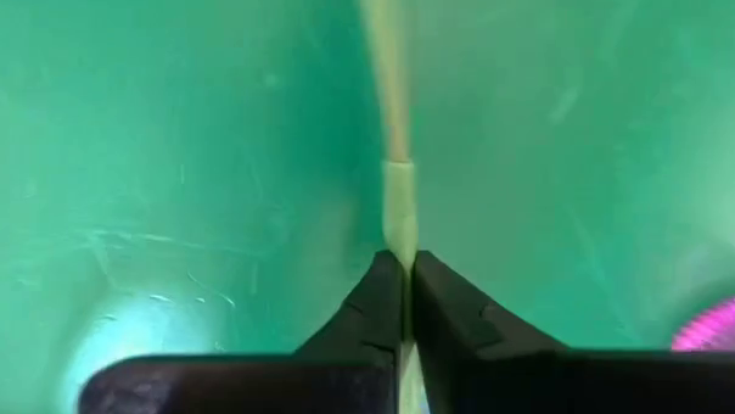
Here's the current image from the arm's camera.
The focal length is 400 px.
Prompt: Estimate the distance between the camera and pixel column 149, row 110. Report lengths in mm. Tell me briefly.
Response: About 117 millimeters.

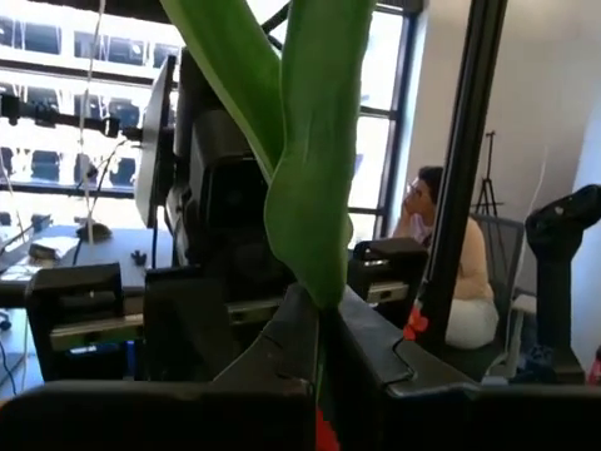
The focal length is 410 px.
Prompt: Estimate the distance between the camera and pixel column 369, row 99. Report lengths in mm. Tell me briefly.
Response: About 3346 millimeters.

